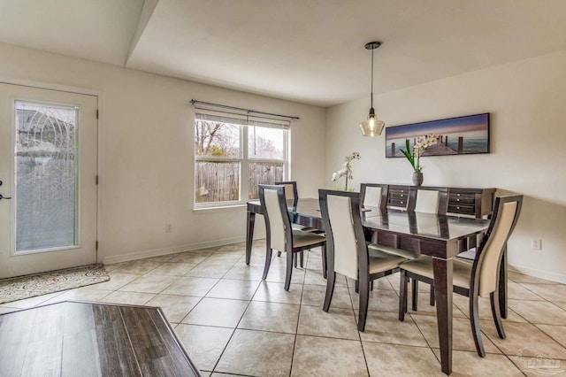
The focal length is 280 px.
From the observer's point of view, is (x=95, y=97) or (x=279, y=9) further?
(x=95, y=97)

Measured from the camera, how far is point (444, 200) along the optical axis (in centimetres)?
267

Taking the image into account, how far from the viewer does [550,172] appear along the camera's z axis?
9.72ft

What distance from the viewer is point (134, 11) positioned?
8.57 ft

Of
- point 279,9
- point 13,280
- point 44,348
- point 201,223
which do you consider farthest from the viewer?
point 201,223

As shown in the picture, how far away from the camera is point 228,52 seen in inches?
116

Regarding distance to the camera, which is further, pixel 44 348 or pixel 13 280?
pixel 13 280

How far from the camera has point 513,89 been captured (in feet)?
10.5

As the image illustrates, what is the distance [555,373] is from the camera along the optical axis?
61.9 inches

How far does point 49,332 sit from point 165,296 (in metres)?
1.32

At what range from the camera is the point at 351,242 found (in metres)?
2.07

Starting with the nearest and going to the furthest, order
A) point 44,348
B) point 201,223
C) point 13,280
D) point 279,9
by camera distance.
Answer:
point 44,348 < point 279,9 < point 13,280 < point 201,223

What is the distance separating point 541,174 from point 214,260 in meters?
3.80

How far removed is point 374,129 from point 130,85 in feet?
9.63

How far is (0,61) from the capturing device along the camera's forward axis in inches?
110

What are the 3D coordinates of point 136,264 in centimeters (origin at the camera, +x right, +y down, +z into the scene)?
(-175, 90, 338)

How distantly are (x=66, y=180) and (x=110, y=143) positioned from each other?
0.61 metres

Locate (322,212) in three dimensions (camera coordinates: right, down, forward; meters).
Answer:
(0.31, 0.19, 2.26)

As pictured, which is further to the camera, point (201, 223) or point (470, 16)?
point (201, 223)

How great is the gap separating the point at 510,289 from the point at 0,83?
538cm

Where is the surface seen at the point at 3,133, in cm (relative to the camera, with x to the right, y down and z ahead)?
(-277, -55, 280)

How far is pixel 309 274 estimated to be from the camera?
122 inches

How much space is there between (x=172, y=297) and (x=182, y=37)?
2.36m
